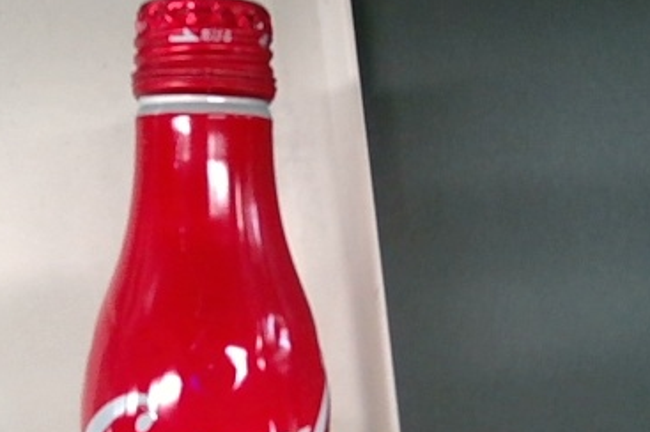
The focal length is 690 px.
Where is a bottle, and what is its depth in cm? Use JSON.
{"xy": [206, 409], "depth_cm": 11.7}
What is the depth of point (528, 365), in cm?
23.9
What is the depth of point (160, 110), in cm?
12.4
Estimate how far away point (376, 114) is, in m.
0.230
